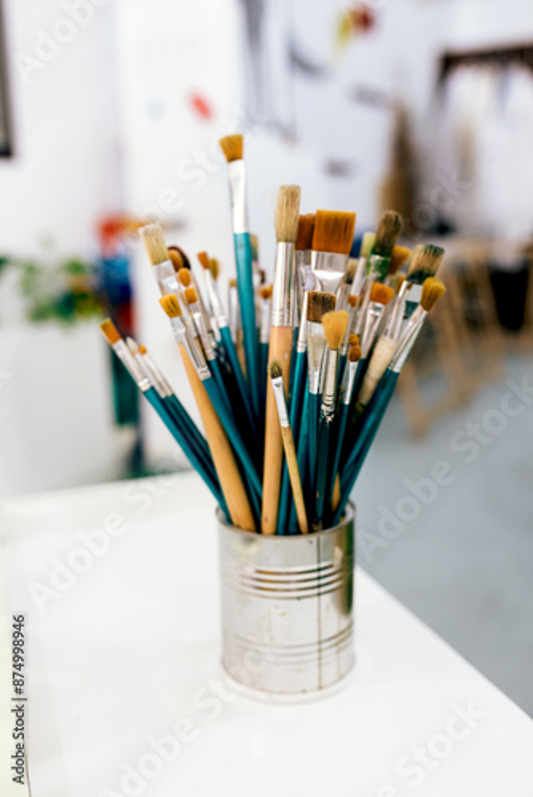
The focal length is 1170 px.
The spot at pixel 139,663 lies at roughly 32.4in from the camera.
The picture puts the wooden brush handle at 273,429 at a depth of 29.5in.
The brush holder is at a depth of 29.9in.
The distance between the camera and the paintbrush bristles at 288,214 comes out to 28.3in.
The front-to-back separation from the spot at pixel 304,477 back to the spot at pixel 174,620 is 5.0in.
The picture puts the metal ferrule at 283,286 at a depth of 28.7in.
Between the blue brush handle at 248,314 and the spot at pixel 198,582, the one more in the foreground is the blue brush handle at 248,314.
